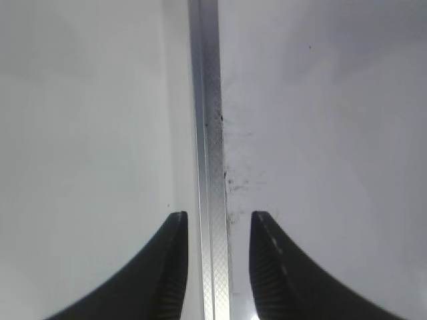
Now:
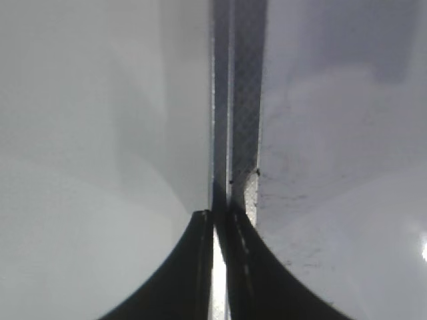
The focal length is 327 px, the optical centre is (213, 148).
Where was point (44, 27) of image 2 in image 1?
[103, 41]
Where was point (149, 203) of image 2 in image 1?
[158, 143]
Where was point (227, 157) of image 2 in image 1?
[203, 109]
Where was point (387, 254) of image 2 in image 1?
[309, 173]
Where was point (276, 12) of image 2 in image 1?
[224, 28]
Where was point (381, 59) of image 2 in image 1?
[283, 50]
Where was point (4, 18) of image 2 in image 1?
[82, 36]
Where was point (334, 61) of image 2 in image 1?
[257, 52]
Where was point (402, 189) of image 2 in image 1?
[309, 128]
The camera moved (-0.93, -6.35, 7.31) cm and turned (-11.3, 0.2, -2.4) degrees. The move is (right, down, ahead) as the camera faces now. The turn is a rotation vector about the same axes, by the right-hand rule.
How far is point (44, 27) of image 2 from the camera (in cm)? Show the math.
Same point in image 1: (103, 41)
Lens distortion: small
Corrected for the turn = (103, 41) rotated by (11.3, -0.2, 2.4) degrees = (98, -42)
Disparity in y = -42 - 27 = -69 px
Pixels from centre = -42 - 148 = -190 px
Depth = (focal length × move down - pixels from centre × move ahead) / disparity = (327 × (-6.35) - (-190) × 7.31) / (-69) = (-2076.45 - (-1388.9)) / (-69) = -687.55 / (-69) = 10.0 cm
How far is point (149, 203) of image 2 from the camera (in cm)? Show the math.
Same point in image 1: (158, 143)
Lens distortion: small
Corrected for the turn = (158, 143) rotated by (11.3, -0.2, 2.4) degrees = (157, 75)
Disparity in y = 75 - 203 = -128 px
Pixels from centre = 75 - 148 = -73 px
Depth = (focal length × move down - pixels from centre × move ahead) / disparity = (327 × (-6.35) - (-73) × 7.31) / (-128) = (-2076.45 - (-533.63)) / (-128) = -1542.82 / (-128) = 12.1 cm
